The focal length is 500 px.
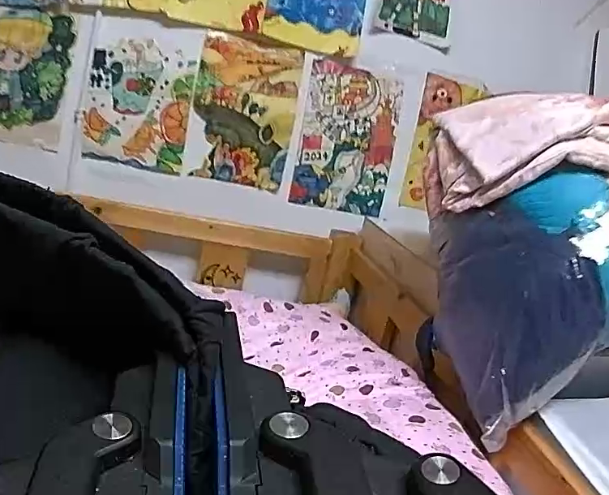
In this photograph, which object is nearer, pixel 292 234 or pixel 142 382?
pixel 142 382

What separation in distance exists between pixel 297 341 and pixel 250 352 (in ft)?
0.236

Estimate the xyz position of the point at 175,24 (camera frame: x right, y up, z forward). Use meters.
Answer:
(-0.284, 0.518, 1.054)

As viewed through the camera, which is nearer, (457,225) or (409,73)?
(457,225)

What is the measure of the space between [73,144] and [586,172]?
1.062m

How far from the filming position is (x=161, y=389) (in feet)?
0.269

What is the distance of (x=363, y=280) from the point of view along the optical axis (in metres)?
1.123

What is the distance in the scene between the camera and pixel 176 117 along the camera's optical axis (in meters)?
1.120

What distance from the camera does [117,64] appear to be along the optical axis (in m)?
1.053

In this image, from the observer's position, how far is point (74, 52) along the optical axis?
3.351ft

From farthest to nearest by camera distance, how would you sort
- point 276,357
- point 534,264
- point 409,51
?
1. point 409,51
2. point 276,357
3. point 534,264

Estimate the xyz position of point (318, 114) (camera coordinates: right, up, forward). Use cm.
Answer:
(4.0, 32.0, 119.0)

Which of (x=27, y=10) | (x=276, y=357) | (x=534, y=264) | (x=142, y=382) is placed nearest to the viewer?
(x=142, y=382)

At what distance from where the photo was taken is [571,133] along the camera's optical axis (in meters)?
0.551

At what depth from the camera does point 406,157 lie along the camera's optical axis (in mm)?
1275

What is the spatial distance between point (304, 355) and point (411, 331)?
0.301 m

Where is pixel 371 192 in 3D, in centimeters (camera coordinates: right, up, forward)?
(17.6, 13.7, 128.3)

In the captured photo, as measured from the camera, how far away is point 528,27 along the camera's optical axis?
1.238 meters

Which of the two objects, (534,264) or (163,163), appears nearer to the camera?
(534,264)

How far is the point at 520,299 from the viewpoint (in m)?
0.530

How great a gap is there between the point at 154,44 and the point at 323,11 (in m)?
0.416

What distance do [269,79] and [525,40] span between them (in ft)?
2.497

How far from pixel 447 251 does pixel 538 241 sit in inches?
5.61
